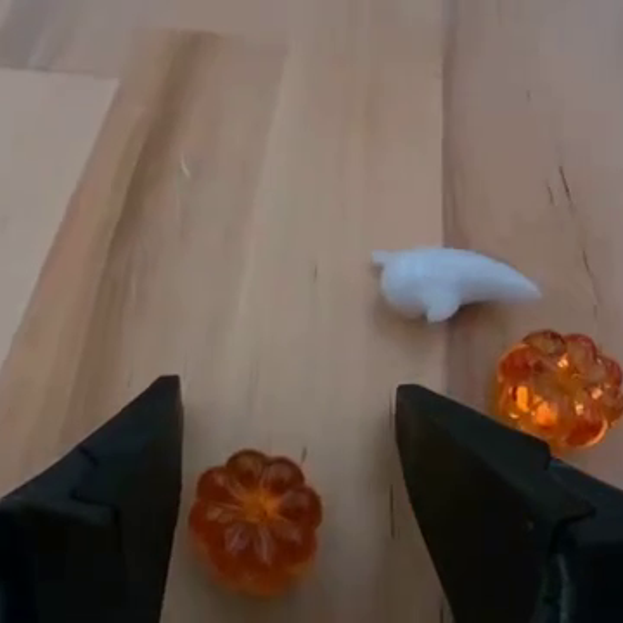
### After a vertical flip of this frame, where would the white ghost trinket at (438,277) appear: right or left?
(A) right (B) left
(A)

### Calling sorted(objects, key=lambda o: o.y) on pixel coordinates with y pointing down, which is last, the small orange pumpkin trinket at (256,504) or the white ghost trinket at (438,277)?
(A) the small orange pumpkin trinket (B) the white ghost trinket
(A)

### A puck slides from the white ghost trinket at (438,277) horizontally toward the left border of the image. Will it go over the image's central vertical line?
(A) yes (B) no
(A)

